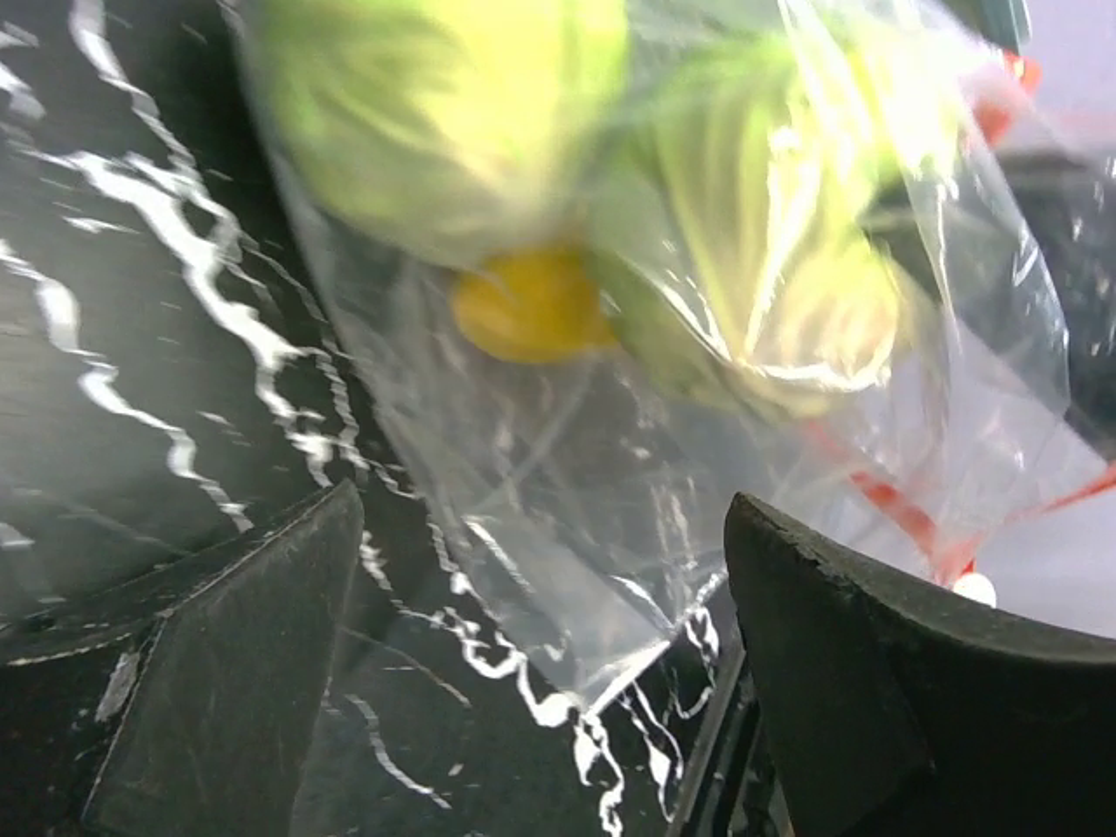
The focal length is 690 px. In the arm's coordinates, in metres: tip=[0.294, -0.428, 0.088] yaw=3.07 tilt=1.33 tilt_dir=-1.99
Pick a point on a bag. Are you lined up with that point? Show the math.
Bag: at (653, 260)
Spot straight below the gripper: (332, 531)
Offset right in the image ≈ 0.008 m
Offset up in the image ≈ 0.056 m
Image right, in the arm's axes = (cos(yaw), sin(yaw)) = (cos(3.07), sin(3.07)) = (-0.997, 0.072)
Image up, in the arm's axes = (-sin(yaw), cos(yaw)) = (-0.072, -0.997)
Move = offset right × image right + offset up × image up = 0.008 × (-0.997, 0.072) + 0.056 × (-0.072, -0.997) = (-0.012, -0.055) m
Target = tip + move = (0.294, -0.428) + (-0.012, -0.055) = (0.282, -0.483) m
Length of the move = √((-0.012)² + (-0.055)²) = 0.056 m
Lined up (within 0.02 m)? 0.056 ≥ 0.02, so no
